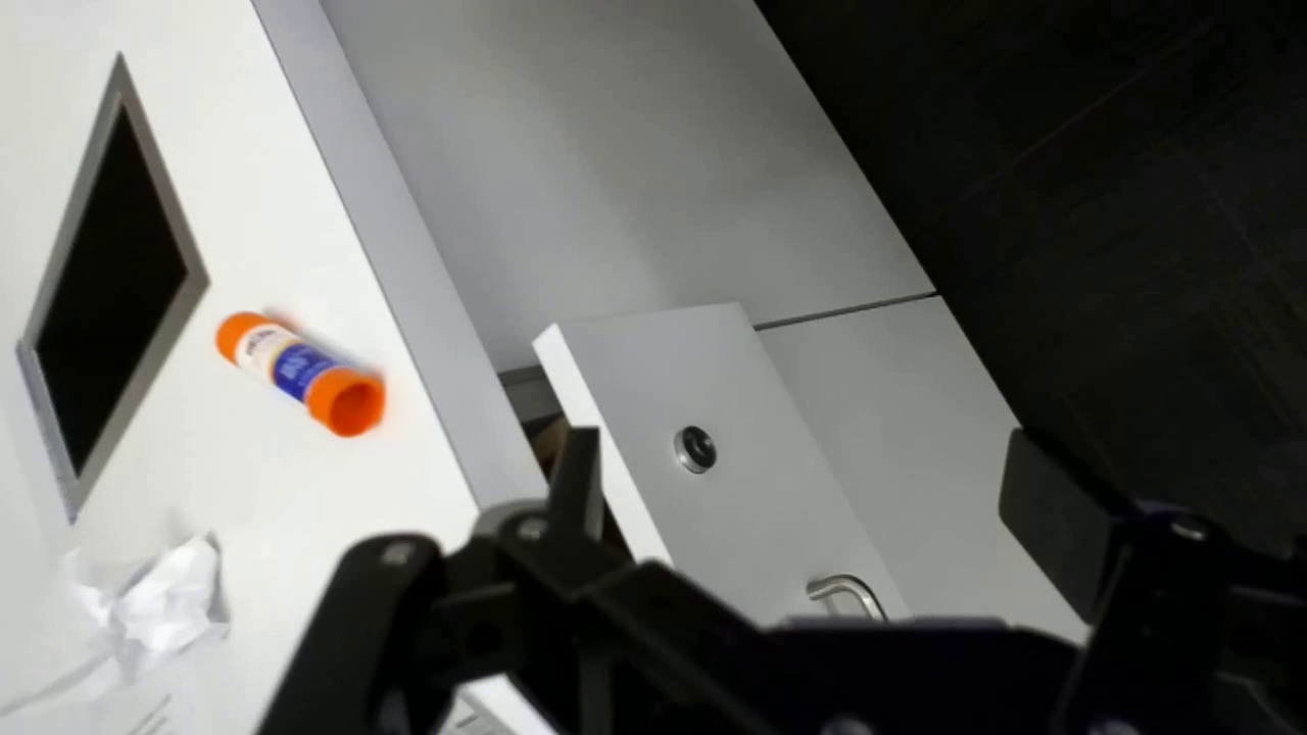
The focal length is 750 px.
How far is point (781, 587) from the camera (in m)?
0.350
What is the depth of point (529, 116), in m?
0.501
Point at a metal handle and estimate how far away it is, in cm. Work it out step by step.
Pixel: (841, 583)
Edge pixels: (813, 581), (878, 602)
Size in pixels = √((878 - 813)² + (602 - 581)²) = 68 px
True size ≈ 3.1 cm
Depth = focal length × true size / size in pixels = 750 × 3.1 / 68 = 34.2 cm
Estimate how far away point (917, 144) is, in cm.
94.6
